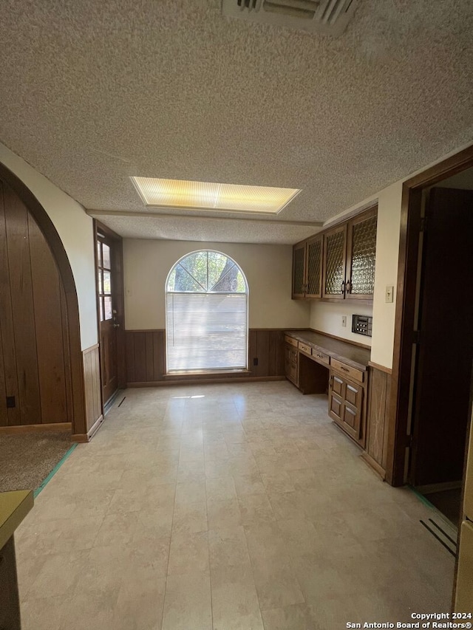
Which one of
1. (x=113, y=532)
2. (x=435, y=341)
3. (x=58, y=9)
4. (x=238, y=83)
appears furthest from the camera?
(x=435, y=341)

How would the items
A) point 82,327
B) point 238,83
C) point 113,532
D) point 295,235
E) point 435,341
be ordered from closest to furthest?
1. point 238,83
2. point 113,532
3. point 435,341
4. point 82,327
5. point 295,235

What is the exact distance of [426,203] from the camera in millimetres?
1866

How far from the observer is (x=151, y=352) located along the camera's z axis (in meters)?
4.10

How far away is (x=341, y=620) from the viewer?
1.14 metres

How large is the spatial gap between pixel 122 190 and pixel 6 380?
2.36m

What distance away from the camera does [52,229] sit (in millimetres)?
2150

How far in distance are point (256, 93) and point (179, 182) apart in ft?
4.34

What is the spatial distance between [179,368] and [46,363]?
1938 millimetres

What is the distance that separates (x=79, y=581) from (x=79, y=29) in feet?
7.83

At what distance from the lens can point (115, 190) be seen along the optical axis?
221 centimetres

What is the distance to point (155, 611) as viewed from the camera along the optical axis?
1.16 metres

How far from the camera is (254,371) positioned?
14.3 ft

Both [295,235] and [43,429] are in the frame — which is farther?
[295,235]

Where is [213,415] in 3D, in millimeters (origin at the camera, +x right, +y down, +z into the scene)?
(-288, 1241, 3096)

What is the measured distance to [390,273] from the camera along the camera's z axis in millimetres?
2016

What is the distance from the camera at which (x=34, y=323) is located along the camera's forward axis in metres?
2.66

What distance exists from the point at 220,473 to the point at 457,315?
7.40 ft

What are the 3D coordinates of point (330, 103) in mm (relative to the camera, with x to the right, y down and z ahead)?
(435, -976, 1157)

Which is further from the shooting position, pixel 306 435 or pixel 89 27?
pixel 306 435

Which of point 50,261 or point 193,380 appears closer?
point 50,261

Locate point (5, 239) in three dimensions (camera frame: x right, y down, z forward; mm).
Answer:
(-2325, -759, 2523)

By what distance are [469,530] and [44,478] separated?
2698 millimetres
